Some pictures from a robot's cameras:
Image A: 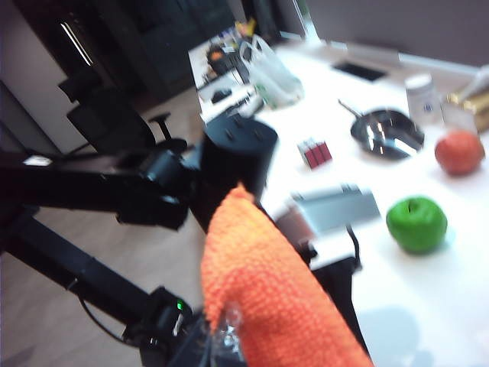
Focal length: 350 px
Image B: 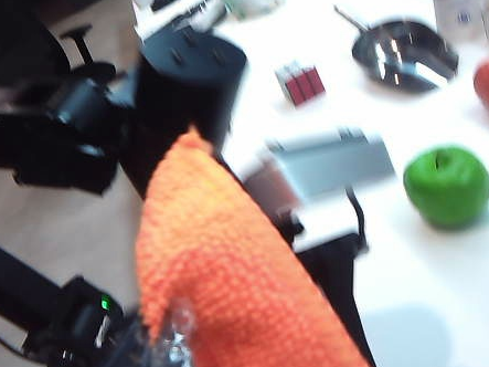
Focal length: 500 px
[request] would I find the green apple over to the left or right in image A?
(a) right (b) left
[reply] a
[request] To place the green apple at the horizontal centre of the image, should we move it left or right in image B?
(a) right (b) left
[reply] b
